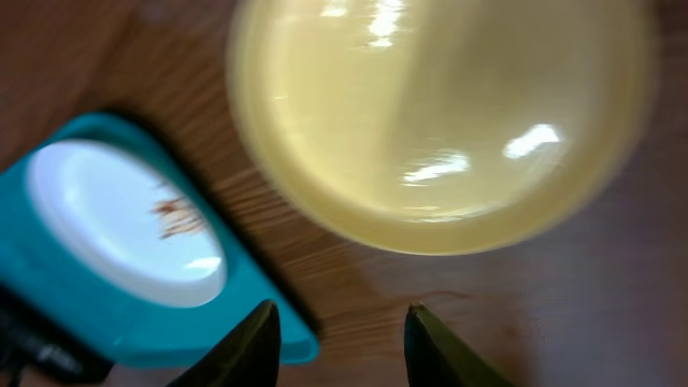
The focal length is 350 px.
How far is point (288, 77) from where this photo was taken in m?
0.190

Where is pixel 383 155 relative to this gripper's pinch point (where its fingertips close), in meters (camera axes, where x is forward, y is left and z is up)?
(0.110, -0.025, 0.056)

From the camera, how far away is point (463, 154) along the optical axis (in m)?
0.192

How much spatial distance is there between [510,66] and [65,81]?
28.4cm

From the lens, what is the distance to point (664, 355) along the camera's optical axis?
0.239 metres

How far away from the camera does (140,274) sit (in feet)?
1.190

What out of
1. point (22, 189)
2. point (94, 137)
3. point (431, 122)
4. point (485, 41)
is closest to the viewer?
point (485, 41)

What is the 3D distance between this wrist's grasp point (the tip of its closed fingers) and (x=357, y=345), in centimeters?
27.1

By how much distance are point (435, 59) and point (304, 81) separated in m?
0.069

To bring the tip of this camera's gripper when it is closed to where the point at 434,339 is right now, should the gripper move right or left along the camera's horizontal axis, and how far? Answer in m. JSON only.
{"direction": "right", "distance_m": 0.019}

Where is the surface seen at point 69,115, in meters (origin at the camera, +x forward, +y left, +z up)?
(0.261, 0.205, 0.058)

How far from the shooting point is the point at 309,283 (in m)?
0.304

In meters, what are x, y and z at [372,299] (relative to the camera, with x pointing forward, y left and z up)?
(0.292, -0.026, -0.090)

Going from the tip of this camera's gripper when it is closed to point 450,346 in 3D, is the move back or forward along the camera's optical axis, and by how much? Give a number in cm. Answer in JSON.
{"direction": "back", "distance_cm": 2.8}

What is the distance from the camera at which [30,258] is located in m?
0.421

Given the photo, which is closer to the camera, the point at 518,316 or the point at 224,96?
the point at 224,96

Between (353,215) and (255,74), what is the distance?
0.106 m

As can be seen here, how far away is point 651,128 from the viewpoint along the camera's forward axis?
0.161m

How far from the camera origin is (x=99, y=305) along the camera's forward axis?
1.484 ft

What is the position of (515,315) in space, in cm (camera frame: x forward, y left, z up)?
(25.7, -12.9, -9.1)

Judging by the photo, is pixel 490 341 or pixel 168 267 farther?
pixel 168 267

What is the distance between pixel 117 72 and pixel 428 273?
252mm

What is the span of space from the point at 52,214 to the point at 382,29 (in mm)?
346

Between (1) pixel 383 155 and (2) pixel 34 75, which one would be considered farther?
(2) pixel 34 75

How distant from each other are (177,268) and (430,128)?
28.2cm

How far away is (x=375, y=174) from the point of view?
0.214 meters

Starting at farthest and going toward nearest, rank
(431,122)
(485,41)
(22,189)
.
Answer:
1. (22,189)
2. (431,122)
3. (485,41)
